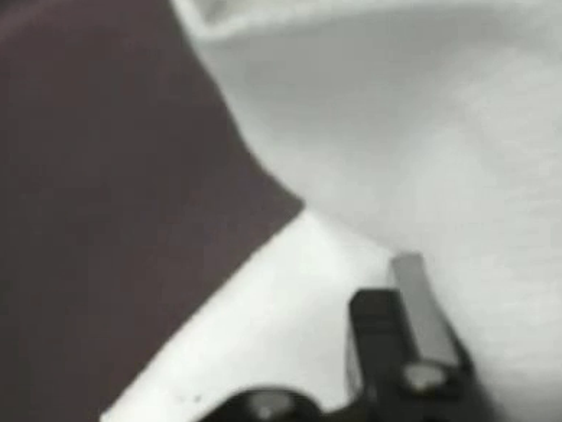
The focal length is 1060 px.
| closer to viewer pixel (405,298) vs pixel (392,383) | pixel (392,383) |
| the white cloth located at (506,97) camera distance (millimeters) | 139 |
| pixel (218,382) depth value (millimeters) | 183 |
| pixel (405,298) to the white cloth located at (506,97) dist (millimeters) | 30 |
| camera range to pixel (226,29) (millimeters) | 149 |
